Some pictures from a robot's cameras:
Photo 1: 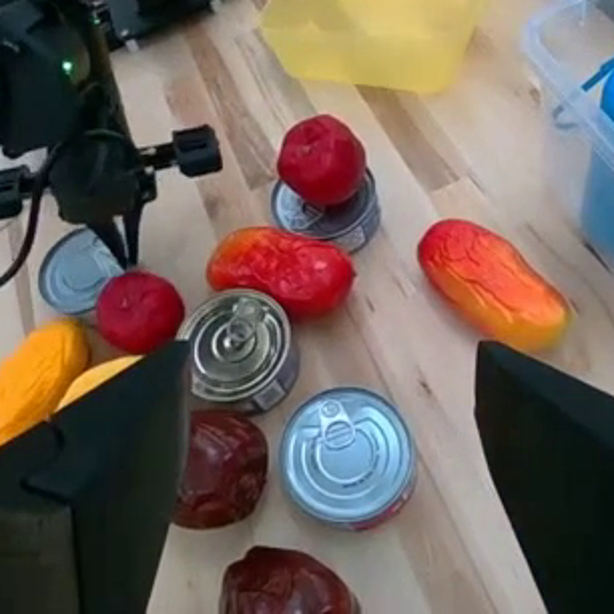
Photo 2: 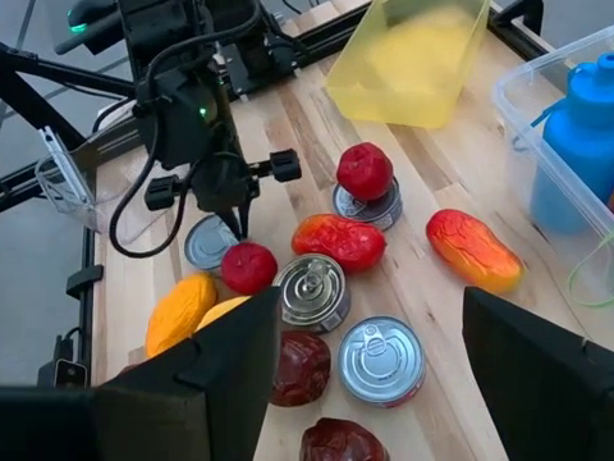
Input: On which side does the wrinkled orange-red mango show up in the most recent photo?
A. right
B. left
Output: A
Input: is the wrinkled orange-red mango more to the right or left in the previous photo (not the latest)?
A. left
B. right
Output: B
